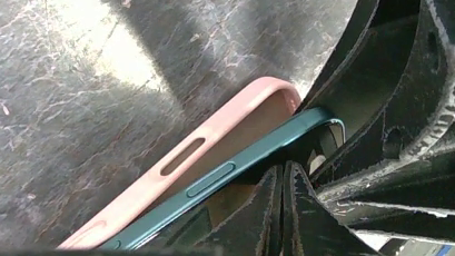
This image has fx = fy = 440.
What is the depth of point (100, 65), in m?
0.13
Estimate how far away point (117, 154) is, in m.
0.14
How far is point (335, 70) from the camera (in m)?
0.15
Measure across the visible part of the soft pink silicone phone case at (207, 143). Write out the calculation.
Physical size: about 9.5 cm
Edges: (60, 245), (292, 85)
Apparent size = sqrt((292 - 60)^2 + (245 - 85)^2) = 282 px
